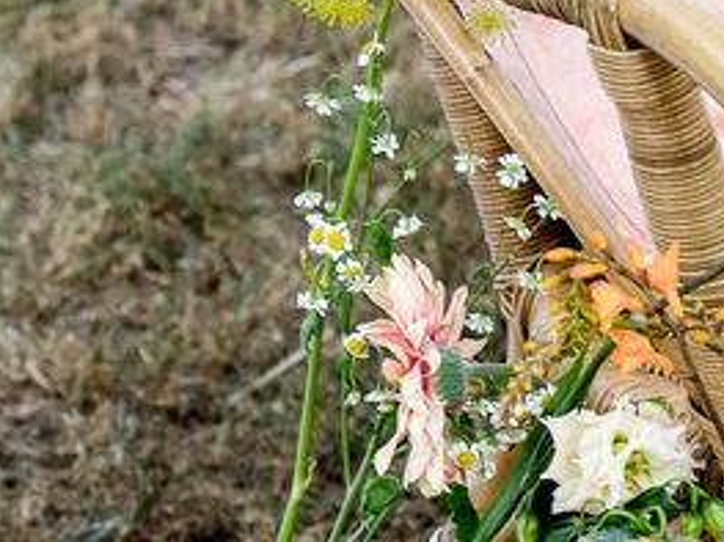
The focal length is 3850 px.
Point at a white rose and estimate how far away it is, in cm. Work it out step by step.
Pixel: (615, 455)
Edge pixels: (546, 471), (686, 441)
Size in pixels = sqrt((686 - 546)^2 + (471 - 441)^2) = 143 px
True size ≈ 6.5 cm
Distance from the camera = focal length * true size / size in pixels = 3850 * 6.5 / 143 = 175.0 cm
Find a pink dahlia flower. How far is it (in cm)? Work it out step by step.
Pixel: (417, 367)
Edge pixels: (411, 259), (422, 493)
Size in pixels = sqrt((422 - 411)^2 + (493 - 259)^2) = 234 px
True size ≈ 10.6 cm
Distance from the camera = focal length * true size / size in pixels = 3850 * 10.6 / 234 = 174.4 cm
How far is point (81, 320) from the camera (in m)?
2.546
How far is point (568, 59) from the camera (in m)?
1.893
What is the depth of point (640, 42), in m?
1.649
